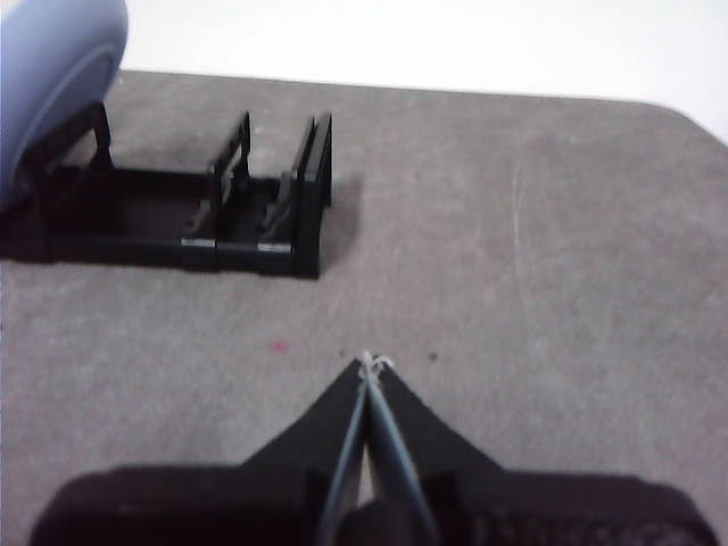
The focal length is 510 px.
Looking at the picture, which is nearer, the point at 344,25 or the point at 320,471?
the point at 320,471

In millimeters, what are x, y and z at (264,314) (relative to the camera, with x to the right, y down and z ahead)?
(-67, 27, 317)

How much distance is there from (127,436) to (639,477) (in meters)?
0.239

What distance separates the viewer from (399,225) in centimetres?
41.2

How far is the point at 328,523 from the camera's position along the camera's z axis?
78 mm

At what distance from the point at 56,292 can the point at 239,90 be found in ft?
1.377

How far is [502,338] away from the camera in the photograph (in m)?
0.310

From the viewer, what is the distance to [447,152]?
0.535 metres

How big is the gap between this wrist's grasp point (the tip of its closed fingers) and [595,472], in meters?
0.162

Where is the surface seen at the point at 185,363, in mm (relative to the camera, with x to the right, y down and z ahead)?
(-102, 50, 279)

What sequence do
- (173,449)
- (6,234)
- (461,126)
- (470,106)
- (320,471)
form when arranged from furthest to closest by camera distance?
(470,106) > (461,126) > (6,234) > (173,449) > (320,471)

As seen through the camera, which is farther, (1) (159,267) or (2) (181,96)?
(2) (181,96)

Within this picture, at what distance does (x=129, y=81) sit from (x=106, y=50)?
372 millimetres

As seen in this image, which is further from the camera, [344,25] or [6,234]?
[344,25]

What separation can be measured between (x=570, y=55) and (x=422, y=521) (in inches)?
28.66

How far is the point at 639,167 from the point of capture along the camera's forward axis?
52.6cm

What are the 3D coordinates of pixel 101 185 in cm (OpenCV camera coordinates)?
(-21.7, -6.8, 41.2)

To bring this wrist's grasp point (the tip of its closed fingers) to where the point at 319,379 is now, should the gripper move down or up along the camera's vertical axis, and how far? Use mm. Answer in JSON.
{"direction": "down", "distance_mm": 32}

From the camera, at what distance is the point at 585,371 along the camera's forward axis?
29.1 cm

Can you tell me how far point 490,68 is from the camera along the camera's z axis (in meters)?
0.690

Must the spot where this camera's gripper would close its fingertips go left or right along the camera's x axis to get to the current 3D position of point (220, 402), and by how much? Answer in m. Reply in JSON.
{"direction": "left", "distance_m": 0.077}

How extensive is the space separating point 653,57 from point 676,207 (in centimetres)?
32.6

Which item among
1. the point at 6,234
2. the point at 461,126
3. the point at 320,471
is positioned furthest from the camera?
the point at 461,126

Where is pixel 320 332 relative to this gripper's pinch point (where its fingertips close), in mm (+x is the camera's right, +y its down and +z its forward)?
(-31, 11, 172)

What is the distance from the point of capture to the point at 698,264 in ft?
1.269

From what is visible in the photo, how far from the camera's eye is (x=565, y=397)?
0.275 m

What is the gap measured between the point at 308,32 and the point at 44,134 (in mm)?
433
